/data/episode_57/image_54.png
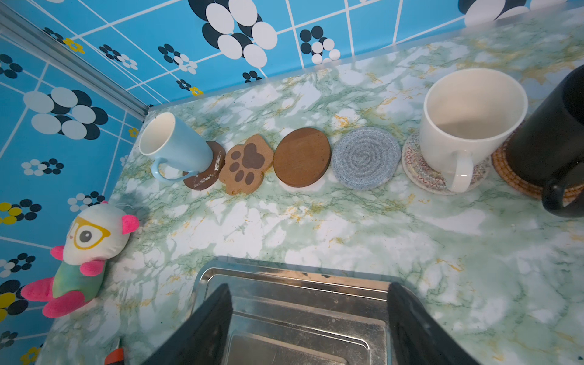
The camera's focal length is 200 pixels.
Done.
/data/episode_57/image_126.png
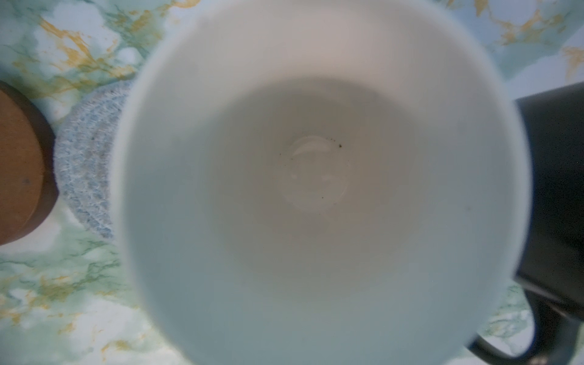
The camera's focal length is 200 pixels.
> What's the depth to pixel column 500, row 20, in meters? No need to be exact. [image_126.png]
Depth: 0.15 m.
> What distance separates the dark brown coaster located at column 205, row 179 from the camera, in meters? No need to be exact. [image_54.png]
That's 0.44 m.
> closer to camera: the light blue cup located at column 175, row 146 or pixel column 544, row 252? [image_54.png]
That would be pixel column 544, row 252.
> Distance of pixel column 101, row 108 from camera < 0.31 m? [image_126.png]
yes
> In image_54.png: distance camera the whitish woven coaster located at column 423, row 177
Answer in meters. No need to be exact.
I'd say 0.29 m.
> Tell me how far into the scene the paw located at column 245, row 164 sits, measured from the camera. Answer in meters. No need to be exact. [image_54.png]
Depth: 0.42 m.
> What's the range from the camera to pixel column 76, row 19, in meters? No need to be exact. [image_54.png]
0.46 m.
